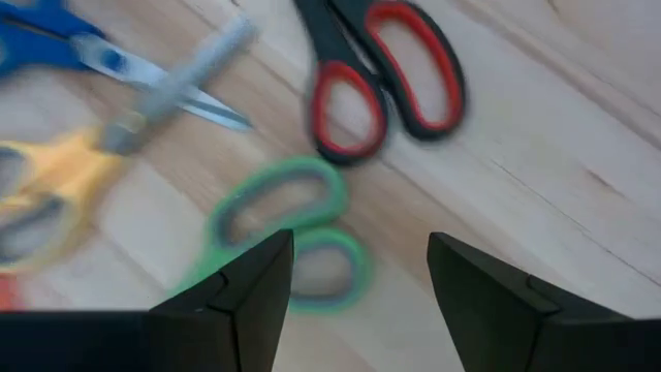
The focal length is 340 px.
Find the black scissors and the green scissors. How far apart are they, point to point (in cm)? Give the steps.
Black scissors: at (362, 14), depth: about 15.6 cm
Green scissors: at (315, 238), depth: about 16.2 cm
Offset across the image: about 10.7 cm
Depth offset = 16.2 - 15.6 = 0.6 cm
Total distance = sqrt(offset across the image^2 + depth offset^2) = sqrt(10.7^2 + 0.6^2) = 10.7 cm
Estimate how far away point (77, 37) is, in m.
0.178
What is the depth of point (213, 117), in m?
0.171
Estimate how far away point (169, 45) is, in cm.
17.7
